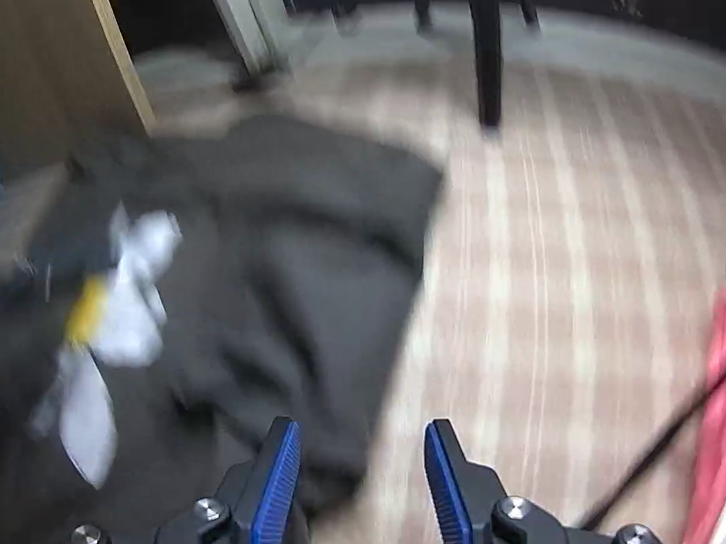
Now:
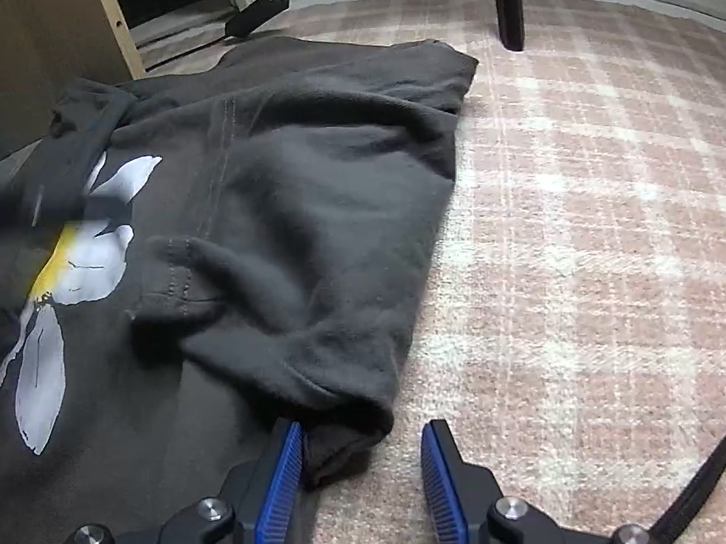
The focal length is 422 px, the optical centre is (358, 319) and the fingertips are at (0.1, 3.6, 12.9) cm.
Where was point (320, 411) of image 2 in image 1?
[311, 467]
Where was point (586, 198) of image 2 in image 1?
[528, 293]
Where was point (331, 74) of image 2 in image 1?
[324, 172]
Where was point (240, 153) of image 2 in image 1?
[246, 241]
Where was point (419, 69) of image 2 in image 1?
[394, 184]
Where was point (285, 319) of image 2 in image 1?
[284, 388]
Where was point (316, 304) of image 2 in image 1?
[309, 378]
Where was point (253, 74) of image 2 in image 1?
[259, 153]
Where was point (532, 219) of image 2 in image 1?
[482, 311]
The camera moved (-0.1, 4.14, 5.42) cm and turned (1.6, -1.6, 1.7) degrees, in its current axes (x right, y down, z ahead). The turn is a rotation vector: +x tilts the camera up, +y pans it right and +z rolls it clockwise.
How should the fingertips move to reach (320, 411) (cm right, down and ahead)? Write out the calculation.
Same point in image 1: (311, 467)
Lens distortion: too large to triangulate
Estimated depth ≈ 12.2 cm
Right of the camera = (x − centre x) × depth ÷ focal length = (320 − 358) × 12.2 ÷ 422 = -1.1 cm
Down from the camera = (y − centre y) × depth ÷ focal length = (411 − 319) × 12.2 ÷ 422 = 2.7 cm
Offset = (right, down, depth) − fingertips = (-1.1, 2.7, 12.2) − (0.1, 3.6, 12.9) = (-1.2, -0.9, -0.7) cm
Between the fingers? maybe
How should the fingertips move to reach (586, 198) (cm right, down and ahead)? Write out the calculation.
Same point in image 1: (528, 293)
Lens distortion: too large to triangulate
Estimated depth ≈ 15.4 cm
Right of the camera ≈ 9.6 cm
Down from the camera ≈ -5.1 cm
Offset = (right, down, depth) − fingertips = (9.6, -5.1, 15.4) − (0.1, 3.6, 12.9) = (9.5, -8.7, 2.5) cm
Between the fingers? no
